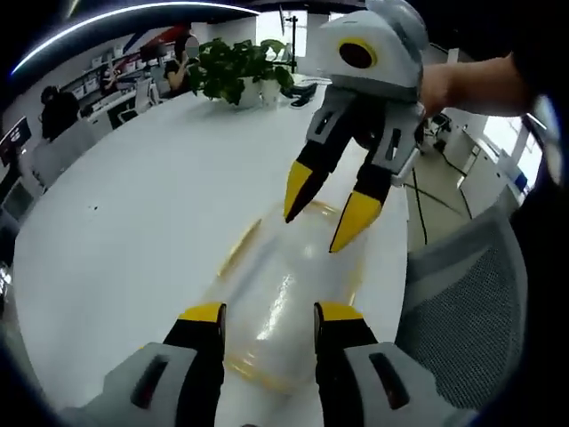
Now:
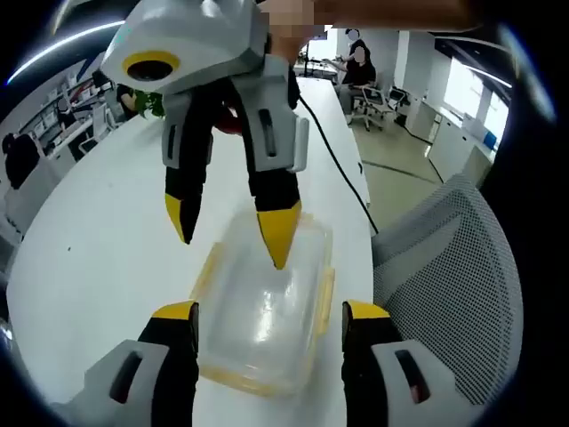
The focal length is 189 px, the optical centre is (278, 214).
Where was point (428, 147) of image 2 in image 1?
[461, 177]
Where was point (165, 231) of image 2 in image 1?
[198, 202]
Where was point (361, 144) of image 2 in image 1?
hidden
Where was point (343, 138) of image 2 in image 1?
hidden
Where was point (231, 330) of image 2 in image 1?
[246, 313]
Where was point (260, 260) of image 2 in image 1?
[290, 248]
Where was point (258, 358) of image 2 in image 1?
[266, 348]
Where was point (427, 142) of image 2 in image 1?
[461, 173]
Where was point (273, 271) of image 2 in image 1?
[302, 262]
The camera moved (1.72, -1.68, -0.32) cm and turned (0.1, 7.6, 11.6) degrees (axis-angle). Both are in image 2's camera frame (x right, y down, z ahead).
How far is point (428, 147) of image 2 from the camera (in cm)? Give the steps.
In image 1: (461, 177)
Lens distortion: too large to triangulate
Estimated depth: about 229.6 cm
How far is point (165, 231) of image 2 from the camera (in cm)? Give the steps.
In image 1: (198, 202)
Lens distortion: too large to triangulate
Estimated depth: about 26.8 cm
